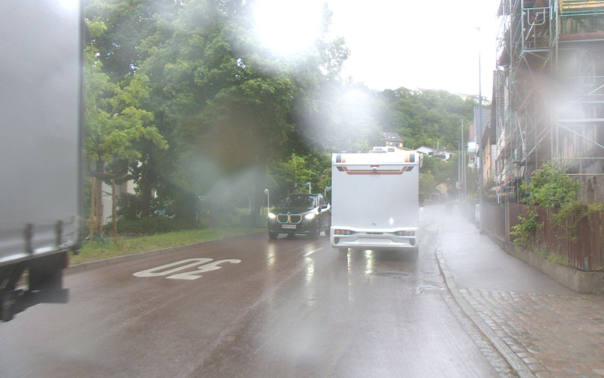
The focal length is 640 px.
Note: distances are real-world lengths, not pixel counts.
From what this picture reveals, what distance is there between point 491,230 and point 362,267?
1055 centimetres

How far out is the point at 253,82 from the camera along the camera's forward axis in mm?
22737

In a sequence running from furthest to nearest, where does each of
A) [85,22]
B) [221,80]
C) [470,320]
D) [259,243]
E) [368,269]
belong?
[221,80]
[259,243]
[368,269]
[470,320]
[85,22]

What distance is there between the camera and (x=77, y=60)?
584cm

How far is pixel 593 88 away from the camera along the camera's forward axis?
19.1 meters

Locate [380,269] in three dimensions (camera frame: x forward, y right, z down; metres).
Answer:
(15.73, 1.92, 1.88)

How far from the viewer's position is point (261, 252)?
18176mm

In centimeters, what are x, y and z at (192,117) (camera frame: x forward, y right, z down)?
(2414, -409, -254)

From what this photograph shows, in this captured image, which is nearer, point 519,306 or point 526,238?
point 519,306

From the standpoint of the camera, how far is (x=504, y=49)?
81.3 feet

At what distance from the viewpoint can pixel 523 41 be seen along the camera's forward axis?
20.7m

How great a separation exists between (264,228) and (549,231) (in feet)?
53.9

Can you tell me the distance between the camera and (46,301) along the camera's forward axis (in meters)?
6.03

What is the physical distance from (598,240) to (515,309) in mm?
2143

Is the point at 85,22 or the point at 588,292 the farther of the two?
the point at 588,292

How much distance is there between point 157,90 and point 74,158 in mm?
19755

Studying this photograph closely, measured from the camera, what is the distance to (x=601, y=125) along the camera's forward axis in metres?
17.8

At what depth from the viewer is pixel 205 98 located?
25116mm

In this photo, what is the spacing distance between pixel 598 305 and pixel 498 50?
1922 centimetres

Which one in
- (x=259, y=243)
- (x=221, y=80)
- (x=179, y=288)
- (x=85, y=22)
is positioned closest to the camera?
(x=85, y=22)

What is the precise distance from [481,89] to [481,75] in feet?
1.77

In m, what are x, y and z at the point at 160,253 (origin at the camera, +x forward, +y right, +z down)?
(16.70, -3.66, 1.60)
